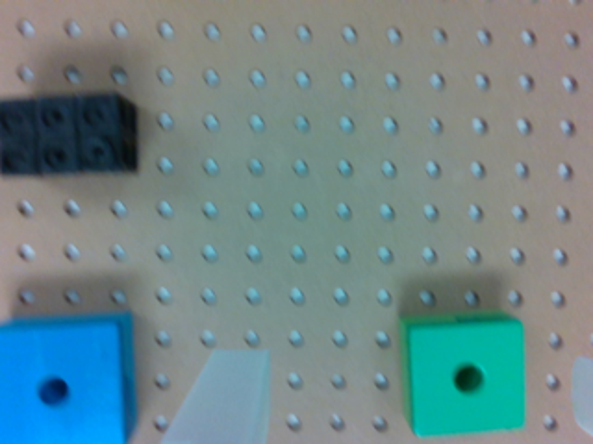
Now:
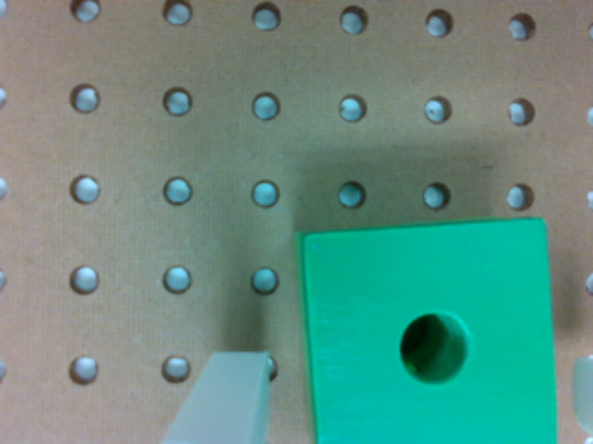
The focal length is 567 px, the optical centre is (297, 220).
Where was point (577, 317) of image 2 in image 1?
[544, 360]
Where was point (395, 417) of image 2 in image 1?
[450, 411]
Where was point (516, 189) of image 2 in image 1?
[513, 292]
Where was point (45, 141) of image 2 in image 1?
[278, 273]
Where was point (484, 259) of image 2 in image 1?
[493, 342]
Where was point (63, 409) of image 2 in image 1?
[286, 400]
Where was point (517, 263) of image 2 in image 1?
[509, 344]
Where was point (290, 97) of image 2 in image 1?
[397, 249]
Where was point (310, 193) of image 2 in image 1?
[406, 297]
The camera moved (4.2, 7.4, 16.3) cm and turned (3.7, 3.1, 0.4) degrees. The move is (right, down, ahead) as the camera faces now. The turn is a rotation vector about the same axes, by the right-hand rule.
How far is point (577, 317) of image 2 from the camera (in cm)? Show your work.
In image 1: (544, 360)
Lens distortion: small
With the camera's turn undone = (544, 360) rotated by (-3.7, -3.1, -0.4) degrees = (513, 394)
Shift in y = 394 - 317 = 77 px
Pixels from centre = 394 - 220 = 174 px
Depth = (focal length · move down - pixels from centre · move ahead) / shift = (567 · 7.4 - 174 · 16.3) / 77 = (4195.8 - 2836.2) / 77 = 1359.6 / 77 = 17.7 cm
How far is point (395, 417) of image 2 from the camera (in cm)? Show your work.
In image 1: (450, 411)
Lens distortion: small
With the camera's turn undone = (450, 411) rotated by (-3.7, -3.1, -0.4) degrees = (422, 449)
Shift in y = 449 - 417 = 32 px
Pixels from centre = 449 - 220 = 229 px
Depth = (focal length · move down - pixels from centre · move ahead) / shift = (567 · 7.4 - 229 · 16.3) / 32 = (4195.8 - 3732.7) / 32 = 463.1 / 32 = 14.5 cm
